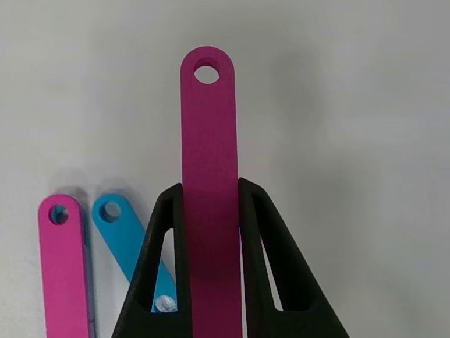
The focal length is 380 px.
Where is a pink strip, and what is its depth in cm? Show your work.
Pixel: (63, 236)
Edges: (44, 304), (88, 301)
Span in pixels = sqrt((88 - 44)^2 + (304 - 301)^2) = 44 px
Physical span: about 2.0 cm
Depth = focal length * physical span / span in pixels = 380 * 2.0 / 44 = 17.3 cm
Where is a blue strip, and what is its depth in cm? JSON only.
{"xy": [122, 229], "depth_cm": 17.5}
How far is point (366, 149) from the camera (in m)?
0.174
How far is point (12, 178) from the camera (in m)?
0.183
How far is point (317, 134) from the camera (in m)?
0.176
